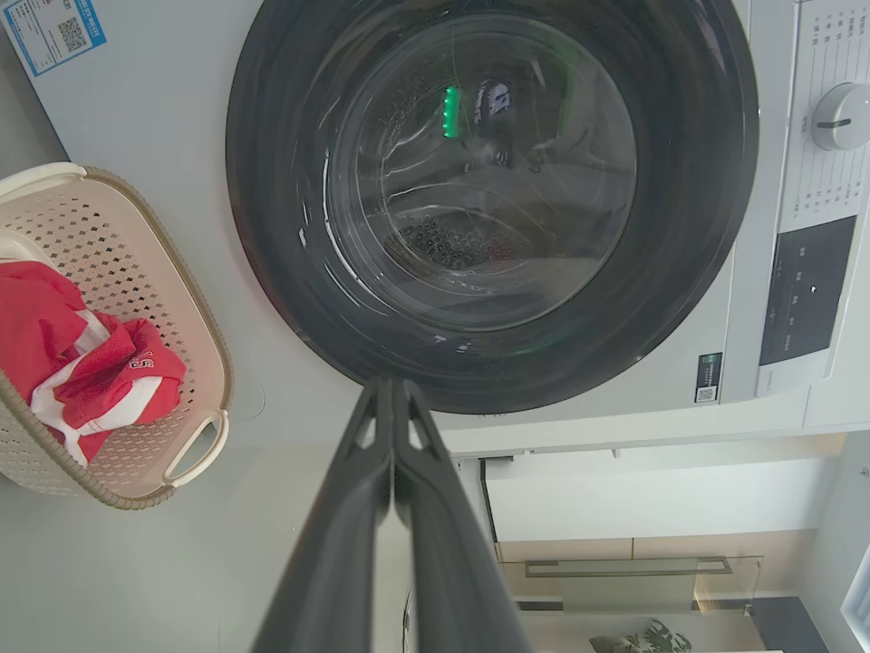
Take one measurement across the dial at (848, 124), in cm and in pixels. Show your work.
Physical size ≈ 5.5 cm
Endpoints: (847, 149), (850, 81)
Apparent size = √((850 - 847)² + (149 - 81)²) = 68 px
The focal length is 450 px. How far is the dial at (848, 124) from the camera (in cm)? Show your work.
Depth = focal length · physical size / apparent size = 450 · 5.5 / 68 = 36.4 cm
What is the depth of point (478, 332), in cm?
49.9
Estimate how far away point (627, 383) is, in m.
0.519
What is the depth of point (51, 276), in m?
0.427
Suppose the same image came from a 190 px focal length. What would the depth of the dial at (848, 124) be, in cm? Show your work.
Depth = focal length · physical size / apparent size = 190 · 5.5 / 68 = 15.4 cm
